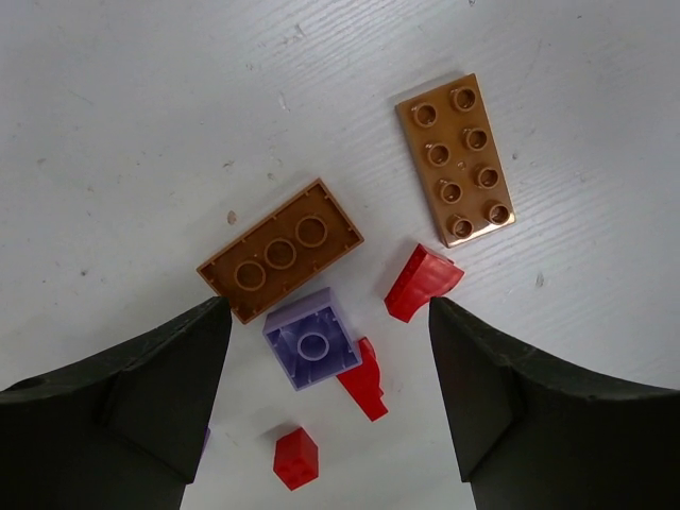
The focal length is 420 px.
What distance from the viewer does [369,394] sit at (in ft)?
0.623

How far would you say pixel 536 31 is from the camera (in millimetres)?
164

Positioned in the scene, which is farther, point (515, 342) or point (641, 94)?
point (641, 94)

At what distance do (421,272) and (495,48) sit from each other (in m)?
0.095

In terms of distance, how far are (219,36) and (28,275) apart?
5.16 inches

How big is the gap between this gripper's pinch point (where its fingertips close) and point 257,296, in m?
0.043

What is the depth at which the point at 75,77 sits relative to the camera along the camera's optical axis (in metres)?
0.159

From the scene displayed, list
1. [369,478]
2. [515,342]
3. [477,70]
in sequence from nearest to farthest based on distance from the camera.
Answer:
[515,342]
[477,70]
[369,478]

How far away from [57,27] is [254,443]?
199 mm

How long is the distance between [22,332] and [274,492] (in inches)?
5.76

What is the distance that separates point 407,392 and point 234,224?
0.117 metres

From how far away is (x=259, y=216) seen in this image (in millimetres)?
178

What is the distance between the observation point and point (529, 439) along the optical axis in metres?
0.070

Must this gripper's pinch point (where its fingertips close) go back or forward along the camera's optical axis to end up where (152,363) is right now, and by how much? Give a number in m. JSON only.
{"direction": "back", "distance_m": 0.059}

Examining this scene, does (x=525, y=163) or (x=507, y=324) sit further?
(x=507, y=324)

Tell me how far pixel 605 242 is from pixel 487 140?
0.266 ft

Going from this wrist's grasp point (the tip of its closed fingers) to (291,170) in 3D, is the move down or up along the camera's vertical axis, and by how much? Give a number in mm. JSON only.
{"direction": "up", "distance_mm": 54}

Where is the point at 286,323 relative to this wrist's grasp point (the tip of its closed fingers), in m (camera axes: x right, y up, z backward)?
(-0.017, -0.009, -0.019)

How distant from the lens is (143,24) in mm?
155

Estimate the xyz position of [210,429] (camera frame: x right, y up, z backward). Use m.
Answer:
(-0.066, -0.085, -0.207)

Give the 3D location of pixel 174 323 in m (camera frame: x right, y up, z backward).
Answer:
(-0.047, -0.017, -0.115)

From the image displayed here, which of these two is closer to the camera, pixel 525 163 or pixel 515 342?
pixel 515 342

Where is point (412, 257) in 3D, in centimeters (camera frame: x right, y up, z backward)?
(3.1, 0.1, -18.4)

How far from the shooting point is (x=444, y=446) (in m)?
0.218

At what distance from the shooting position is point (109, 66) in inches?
6.25

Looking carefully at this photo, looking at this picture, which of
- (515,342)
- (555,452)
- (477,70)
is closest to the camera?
(555,452)

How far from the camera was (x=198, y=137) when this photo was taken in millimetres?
168
